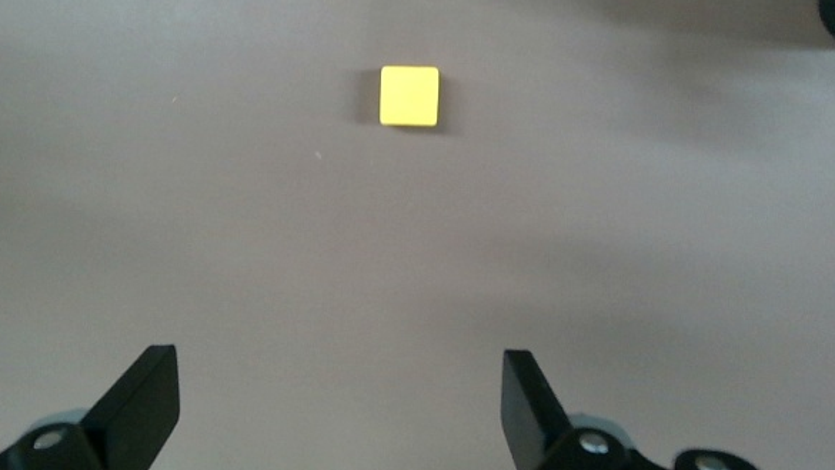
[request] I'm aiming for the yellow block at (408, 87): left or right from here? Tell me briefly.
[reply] Right, that's it.
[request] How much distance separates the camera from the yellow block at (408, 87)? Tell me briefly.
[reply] Close to 477 mm.
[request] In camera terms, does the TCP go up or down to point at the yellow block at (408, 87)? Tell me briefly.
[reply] Shift up, then it points at the yellow block at (408, 87).
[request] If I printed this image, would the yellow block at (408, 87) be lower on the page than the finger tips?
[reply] No.
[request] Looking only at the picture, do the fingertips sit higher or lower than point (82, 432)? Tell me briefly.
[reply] In the picture, the fingertips appear higher than point (82, 432).
